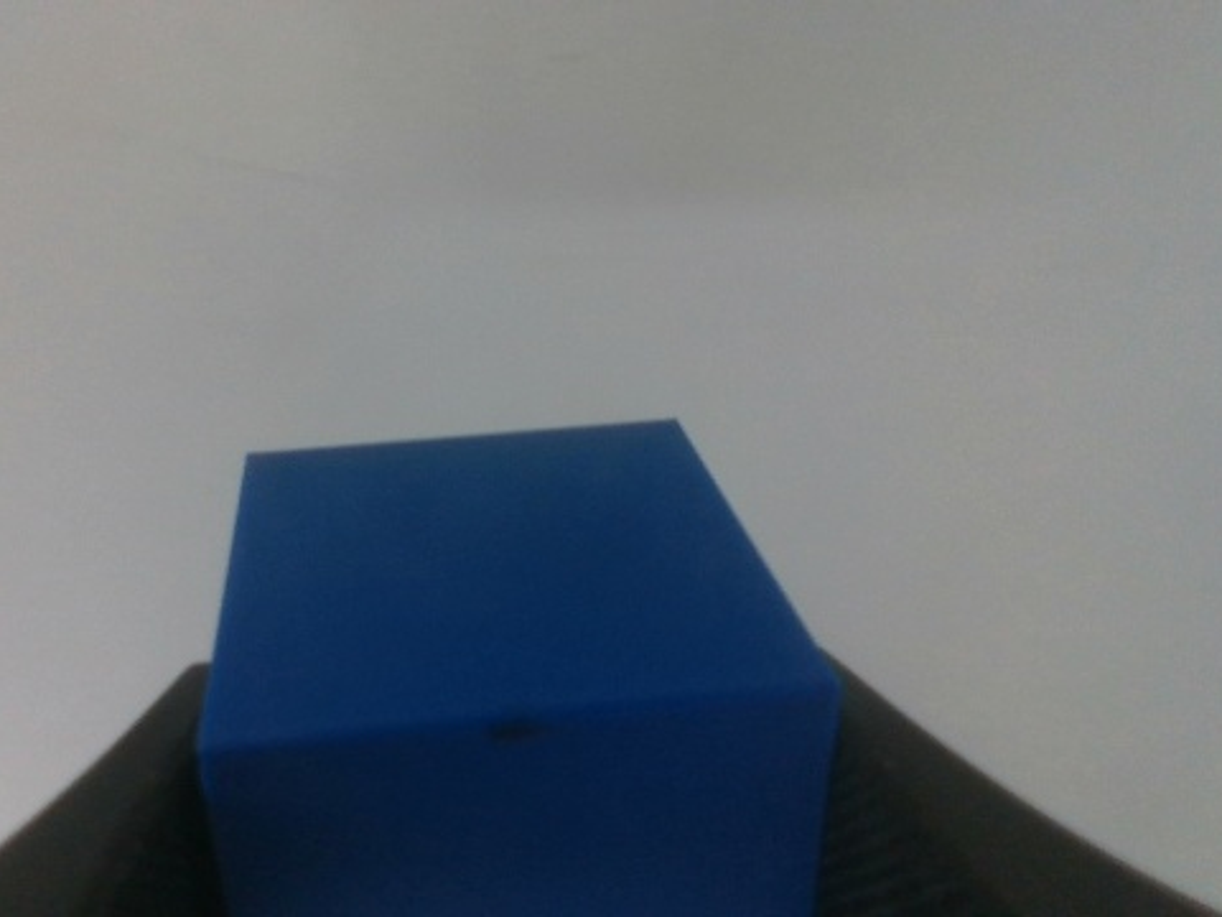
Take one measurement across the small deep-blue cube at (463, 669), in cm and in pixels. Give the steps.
Actual size: about 5.3 cm
Opposite edges: (212, 669), (828, 669)
Apparent size = 828 - 212 = 616 px
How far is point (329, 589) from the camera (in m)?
0.109
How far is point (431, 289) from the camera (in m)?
0.200
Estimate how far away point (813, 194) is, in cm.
20.0
